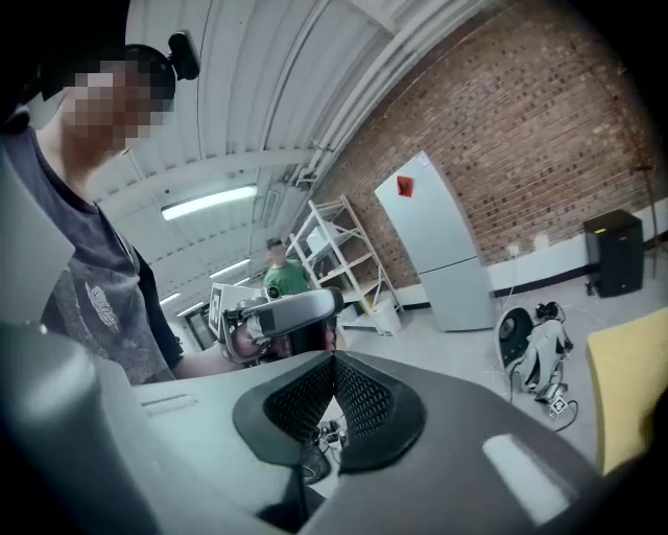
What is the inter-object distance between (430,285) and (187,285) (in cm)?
567.4

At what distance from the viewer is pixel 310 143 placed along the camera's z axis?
2.020 meters

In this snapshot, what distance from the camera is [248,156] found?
63.33 inches

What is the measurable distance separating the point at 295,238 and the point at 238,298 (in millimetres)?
2684

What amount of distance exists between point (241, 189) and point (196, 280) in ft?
12.210

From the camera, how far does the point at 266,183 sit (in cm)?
240.1

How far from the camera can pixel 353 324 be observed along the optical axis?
2.619 metres

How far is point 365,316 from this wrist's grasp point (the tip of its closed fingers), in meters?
2.610

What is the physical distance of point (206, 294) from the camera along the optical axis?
4.291 meters

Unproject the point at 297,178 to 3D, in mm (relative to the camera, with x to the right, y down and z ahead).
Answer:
(-593, -1532, 2353)

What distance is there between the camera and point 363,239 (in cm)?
240.2

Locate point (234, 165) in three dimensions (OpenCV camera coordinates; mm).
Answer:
(-1239, -1314, 1561)

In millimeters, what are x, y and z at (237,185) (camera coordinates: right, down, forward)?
(-1510, -1343, 2075)

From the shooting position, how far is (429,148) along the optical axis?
1231 mm

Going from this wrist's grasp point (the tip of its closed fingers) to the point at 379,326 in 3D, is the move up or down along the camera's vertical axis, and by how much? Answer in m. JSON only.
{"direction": "down", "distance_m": 0.687}

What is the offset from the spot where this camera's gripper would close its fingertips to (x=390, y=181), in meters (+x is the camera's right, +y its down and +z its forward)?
(0.474, -0.793, 1.053)

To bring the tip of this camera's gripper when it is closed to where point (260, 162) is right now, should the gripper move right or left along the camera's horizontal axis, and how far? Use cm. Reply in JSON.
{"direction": "left", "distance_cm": 96.1}

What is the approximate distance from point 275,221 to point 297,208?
0.609m

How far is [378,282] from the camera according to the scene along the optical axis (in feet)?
7.475

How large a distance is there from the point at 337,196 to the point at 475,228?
2.009m

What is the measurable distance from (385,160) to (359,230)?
1.025m

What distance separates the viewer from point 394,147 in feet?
4.892

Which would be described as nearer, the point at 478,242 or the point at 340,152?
the point at 478,242

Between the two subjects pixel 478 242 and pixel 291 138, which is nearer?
pixel 478 242

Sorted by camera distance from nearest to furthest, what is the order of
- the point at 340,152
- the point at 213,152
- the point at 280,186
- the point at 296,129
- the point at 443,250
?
the point at 443,250 < the point at 213,152 < the point at 296,129 < the point at 340,152 < the point at 280,186

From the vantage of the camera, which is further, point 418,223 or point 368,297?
point 368,297

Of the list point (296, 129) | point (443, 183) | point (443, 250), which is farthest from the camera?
point (296, 129)
